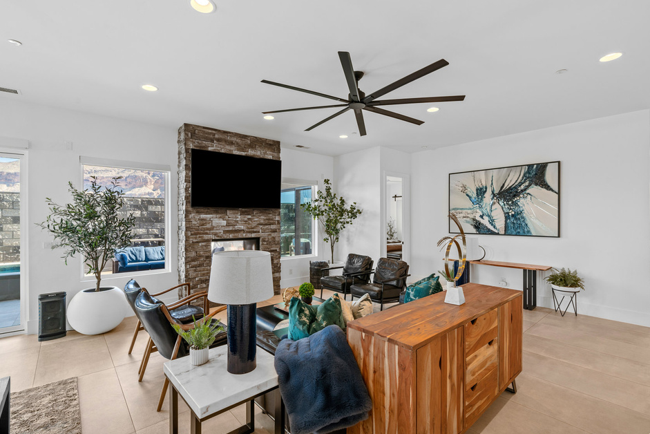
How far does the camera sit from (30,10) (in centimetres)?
216

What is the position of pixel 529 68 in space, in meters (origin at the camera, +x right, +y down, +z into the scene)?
(1.93, -1.40, 2.95)

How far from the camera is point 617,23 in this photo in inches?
89.5

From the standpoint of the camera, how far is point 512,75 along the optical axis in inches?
122

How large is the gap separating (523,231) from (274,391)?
16.1ft

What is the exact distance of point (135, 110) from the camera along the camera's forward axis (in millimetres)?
4118

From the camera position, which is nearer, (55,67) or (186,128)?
(55,67)

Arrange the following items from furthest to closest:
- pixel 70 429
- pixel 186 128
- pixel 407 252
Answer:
pixel 407 252 → pixel 186 128 → pixel 70 429

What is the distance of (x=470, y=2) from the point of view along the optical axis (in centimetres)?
206

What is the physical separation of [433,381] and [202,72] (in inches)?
127

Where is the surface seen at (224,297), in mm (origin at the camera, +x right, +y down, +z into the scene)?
(-517, 416, 1607)

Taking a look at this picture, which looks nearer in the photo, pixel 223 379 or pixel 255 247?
pixel 223 379

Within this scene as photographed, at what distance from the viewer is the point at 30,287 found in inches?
153

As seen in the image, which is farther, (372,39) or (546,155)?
(546,155)

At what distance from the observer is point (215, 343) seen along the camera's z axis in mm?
2558

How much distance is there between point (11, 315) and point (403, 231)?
6159 mm

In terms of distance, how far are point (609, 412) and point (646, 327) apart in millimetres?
2610

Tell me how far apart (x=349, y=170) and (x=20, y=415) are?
5781 millimetres

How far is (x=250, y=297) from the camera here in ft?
5.33

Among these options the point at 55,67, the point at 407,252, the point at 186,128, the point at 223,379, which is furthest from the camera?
the point at 407,252

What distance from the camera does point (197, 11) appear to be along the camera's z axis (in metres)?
2.16

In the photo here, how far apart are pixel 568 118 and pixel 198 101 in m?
4.99

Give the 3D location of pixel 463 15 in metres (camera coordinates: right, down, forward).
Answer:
(0.97, -1.41, 2.19)
